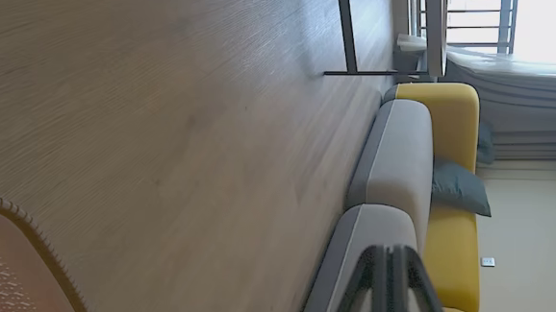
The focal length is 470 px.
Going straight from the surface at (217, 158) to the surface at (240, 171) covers 0.11 metres.
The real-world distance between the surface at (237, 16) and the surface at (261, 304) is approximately 0.72 metres.
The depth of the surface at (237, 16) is 1.18 metres.
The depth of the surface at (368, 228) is 1.79 metres.
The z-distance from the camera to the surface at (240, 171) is 1.17 metres.
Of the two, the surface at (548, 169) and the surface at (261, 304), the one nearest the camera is the surface at (261, 304).
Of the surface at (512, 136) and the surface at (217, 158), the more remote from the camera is the surface at (512, 136).
